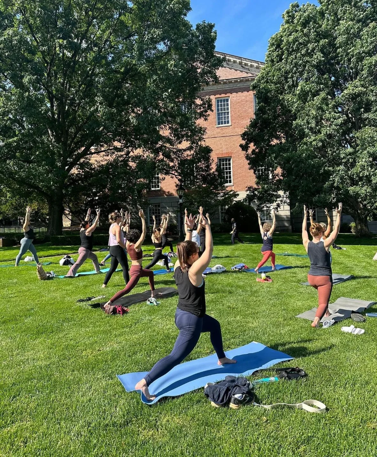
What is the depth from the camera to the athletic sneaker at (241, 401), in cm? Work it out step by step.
Edges: (229, 402), (254, 399)
Physical size across the line of sight ≈ 26.8 cm
Size in the image = √((254 − 229)² + (402 − 399)²) = 25 px
Focal length ≈ 320 px
Depth = focal length × physical size ÷ size in the image = 320 × 26.8 ÷ 25 = 343.0 cm
